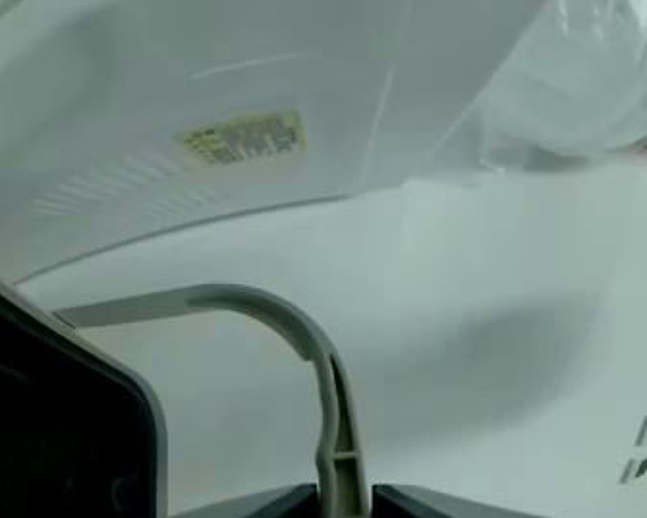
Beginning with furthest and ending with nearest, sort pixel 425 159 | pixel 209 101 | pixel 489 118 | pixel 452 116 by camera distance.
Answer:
pixel 489 118
pixel 425 159
pixel 452 116
pixel 209 101

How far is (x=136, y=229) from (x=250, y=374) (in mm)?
220

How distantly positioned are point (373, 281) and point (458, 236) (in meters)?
0.12

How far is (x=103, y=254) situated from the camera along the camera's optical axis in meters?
0.36

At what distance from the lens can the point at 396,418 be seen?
14.09 inches

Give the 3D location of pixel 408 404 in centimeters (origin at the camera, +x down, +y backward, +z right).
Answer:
(19.8, -35.7, 11.9)

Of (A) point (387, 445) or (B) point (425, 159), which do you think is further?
(A) point (387, 445)

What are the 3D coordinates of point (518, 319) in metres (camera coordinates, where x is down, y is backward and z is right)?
(0.073, -0.351, 0.271)

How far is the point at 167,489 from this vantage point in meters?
0.36

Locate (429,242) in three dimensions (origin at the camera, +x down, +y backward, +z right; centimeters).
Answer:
(-2.3, -34.9, 12.8)

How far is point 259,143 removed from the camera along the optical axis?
17.2cm

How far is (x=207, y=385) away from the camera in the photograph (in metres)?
0.36

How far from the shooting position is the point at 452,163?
34.4cm

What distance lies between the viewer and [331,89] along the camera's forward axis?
12.9 centimetres

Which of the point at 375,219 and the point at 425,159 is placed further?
the point at 375,219

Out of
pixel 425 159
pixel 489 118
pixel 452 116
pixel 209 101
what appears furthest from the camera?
pixel 489 118

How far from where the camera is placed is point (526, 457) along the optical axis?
0.36 m

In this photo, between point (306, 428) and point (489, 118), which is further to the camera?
point (306, 428)

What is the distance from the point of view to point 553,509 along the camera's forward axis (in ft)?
1.19

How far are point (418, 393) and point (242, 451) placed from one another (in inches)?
10.78

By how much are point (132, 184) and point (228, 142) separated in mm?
83

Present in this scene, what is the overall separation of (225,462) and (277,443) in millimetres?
96

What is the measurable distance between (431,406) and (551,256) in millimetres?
275
